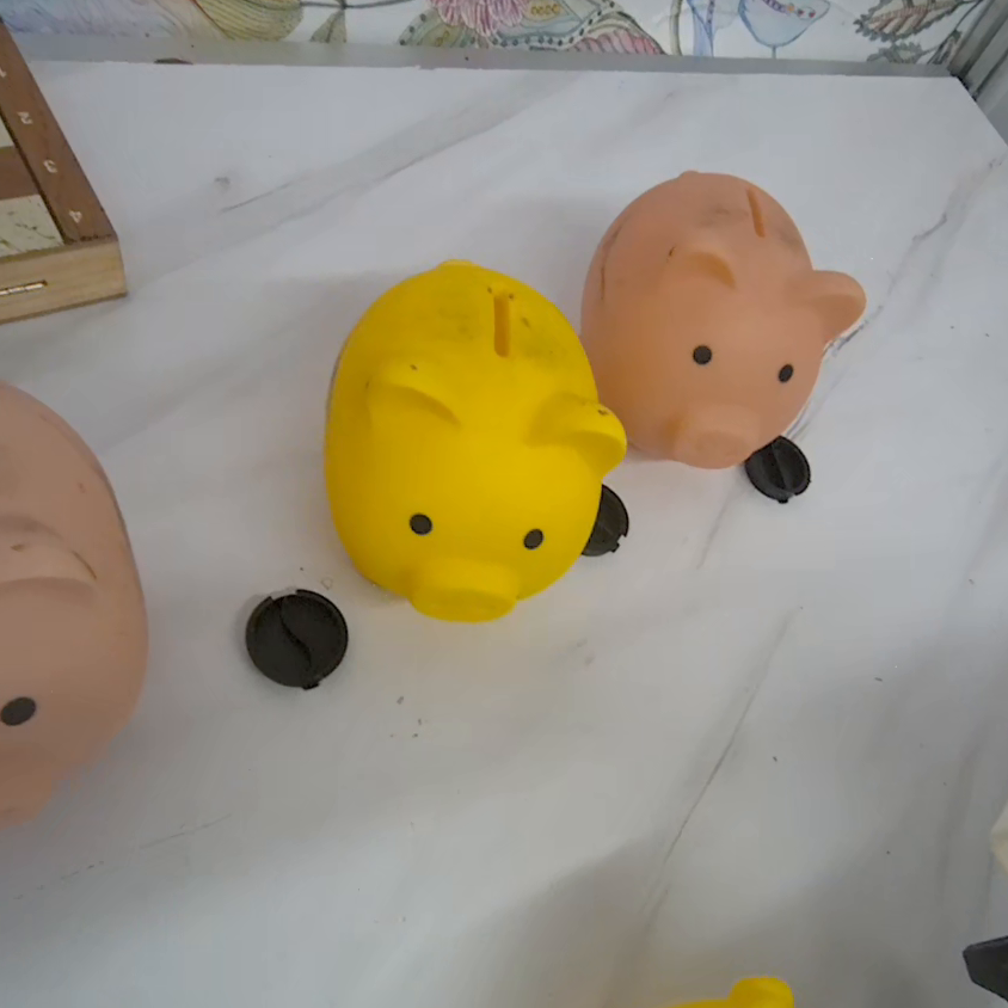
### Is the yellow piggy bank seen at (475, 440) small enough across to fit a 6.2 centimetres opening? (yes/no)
no

